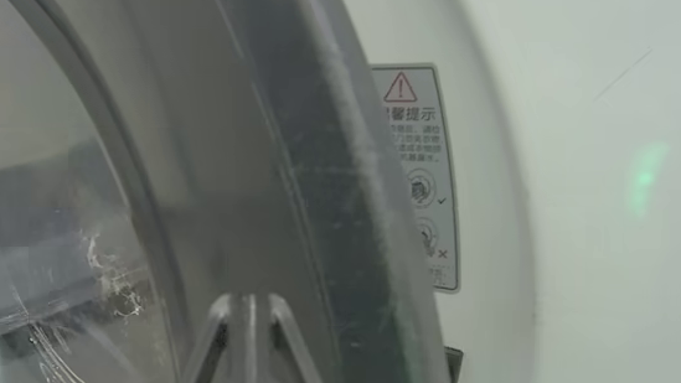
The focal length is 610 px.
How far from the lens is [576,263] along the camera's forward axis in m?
0.195

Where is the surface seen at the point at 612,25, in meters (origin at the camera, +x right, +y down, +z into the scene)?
(0.070, -0.042, 0.185)

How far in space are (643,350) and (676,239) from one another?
34mm

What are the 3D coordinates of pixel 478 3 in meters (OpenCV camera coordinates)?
(0.039, -0.054, 0.202)

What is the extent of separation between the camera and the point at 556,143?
0.194 m

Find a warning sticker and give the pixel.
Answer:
[421, 175]

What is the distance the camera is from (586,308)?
19.5 cm

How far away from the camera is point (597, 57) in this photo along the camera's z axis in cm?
18.7

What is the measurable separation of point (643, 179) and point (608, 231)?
0.054 ft

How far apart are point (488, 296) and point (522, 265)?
0.052 feet

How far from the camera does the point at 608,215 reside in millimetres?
190

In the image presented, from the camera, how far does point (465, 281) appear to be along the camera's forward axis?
22.2 cm

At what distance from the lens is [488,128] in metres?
0.209

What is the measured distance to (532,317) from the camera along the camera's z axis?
0.212m
